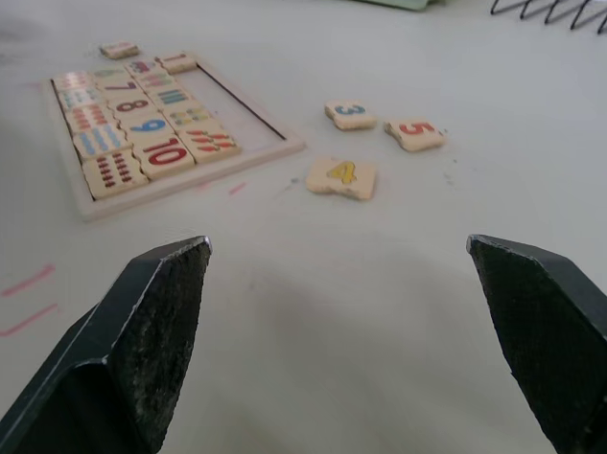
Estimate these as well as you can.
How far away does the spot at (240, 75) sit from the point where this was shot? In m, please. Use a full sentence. The spot at (240, 75) is at a depth of 0.310 meters.
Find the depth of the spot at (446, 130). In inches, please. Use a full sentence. In camera coordinates, the spot at (446, 130) has a depth of 9.6 inches.
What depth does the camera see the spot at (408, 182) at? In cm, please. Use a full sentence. The spot at (408, 182) appears at a camera distance of 20.3 centimeters.
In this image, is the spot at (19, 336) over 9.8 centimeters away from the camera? yep
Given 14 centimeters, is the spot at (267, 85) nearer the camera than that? nope
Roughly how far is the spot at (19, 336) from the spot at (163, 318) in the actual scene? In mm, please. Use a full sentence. The distance of the spot at (19, 336) from the spot at (163, 318) is about 100 millimeters.
